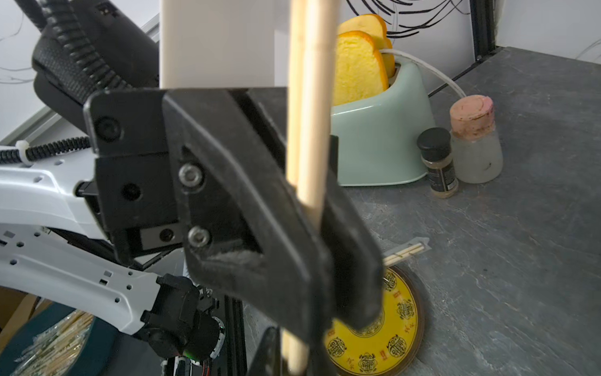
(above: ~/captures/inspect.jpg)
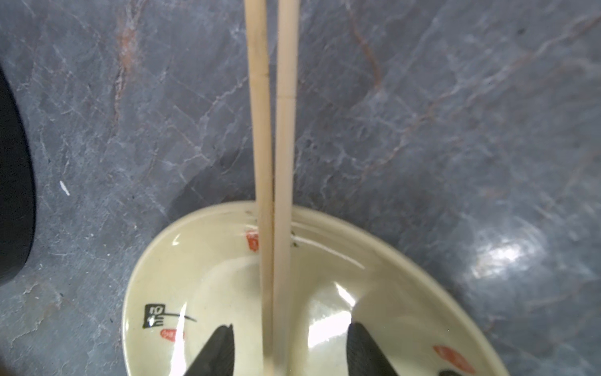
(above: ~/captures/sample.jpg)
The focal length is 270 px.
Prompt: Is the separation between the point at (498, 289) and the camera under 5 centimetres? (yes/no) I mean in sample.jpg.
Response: no

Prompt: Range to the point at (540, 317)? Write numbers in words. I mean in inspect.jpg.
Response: twenty-nine centimetres

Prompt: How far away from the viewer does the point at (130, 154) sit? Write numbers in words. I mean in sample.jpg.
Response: twelve centimetres

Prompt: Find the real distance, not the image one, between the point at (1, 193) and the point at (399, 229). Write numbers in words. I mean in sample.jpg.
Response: twenty centimetres

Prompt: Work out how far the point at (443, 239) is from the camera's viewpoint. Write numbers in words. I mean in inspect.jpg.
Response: thirty-nine centimetres

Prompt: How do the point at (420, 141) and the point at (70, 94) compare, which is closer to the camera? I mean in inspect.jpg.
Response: the point at (70, 94)

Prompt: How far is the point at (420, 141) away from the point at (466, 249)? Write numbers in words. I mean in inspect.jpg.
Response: fifteen centimetres

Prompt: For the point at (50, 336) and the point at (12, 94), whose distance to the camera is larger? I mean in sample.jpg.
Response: the point at (50, 336)

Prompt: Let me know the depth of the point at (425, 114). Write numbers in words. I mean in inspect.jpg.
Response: forty-one centimetres

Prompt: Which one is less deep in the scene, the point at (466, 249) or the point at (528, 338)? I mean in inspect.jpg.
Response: the point at (528, 338)

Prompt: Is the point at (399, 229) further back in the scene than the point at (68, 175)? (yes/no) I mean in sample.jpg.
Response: no

